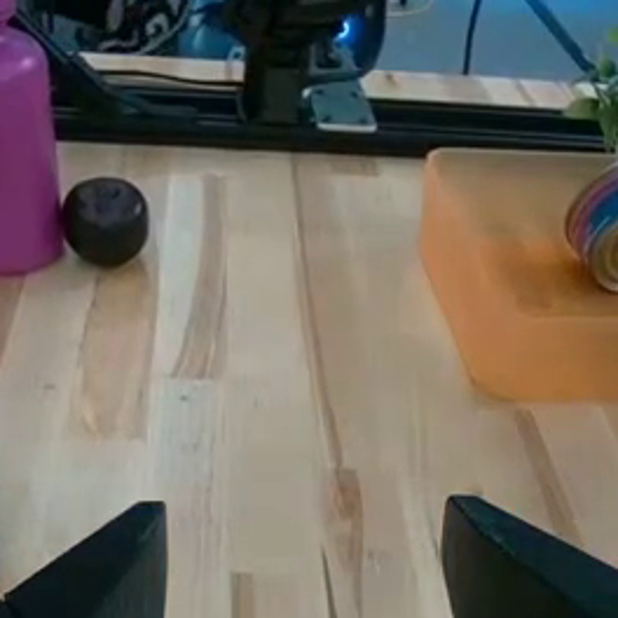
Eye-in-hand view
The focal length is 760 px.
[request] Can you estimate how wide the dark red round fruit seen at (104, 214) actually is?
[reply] About 5.3 centimeters across.
